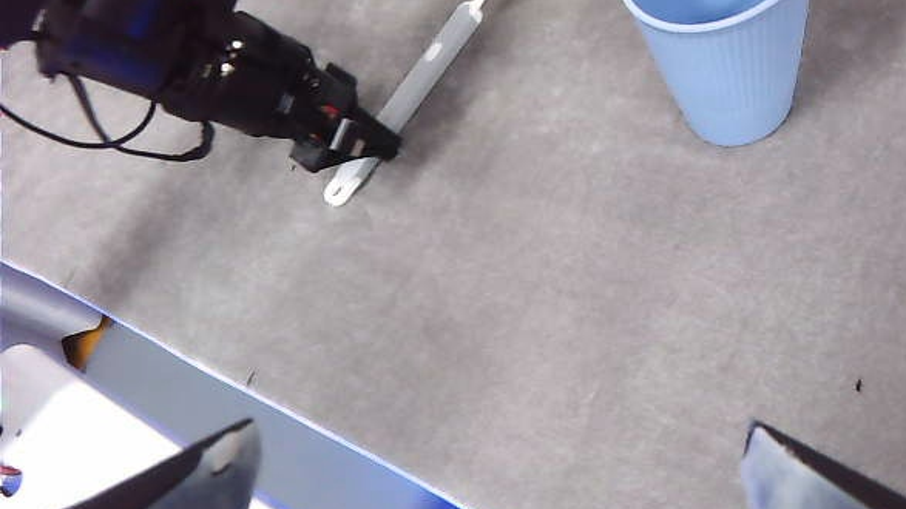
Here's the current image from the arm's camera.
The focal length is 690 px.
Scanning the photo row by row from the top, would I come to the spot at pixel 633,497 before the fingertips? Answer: No.
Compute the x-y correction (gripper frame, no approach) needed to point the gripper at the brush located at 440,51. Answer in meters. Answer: Move the gripper 0.044 m left and 0.060 m up.
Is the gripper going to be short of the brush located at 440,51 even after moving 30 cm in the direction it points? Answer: Yes.
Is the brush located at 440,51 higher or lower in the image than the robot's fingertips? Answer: In the image, the brush located at 440,51 appears higher than the robot's fingertips.
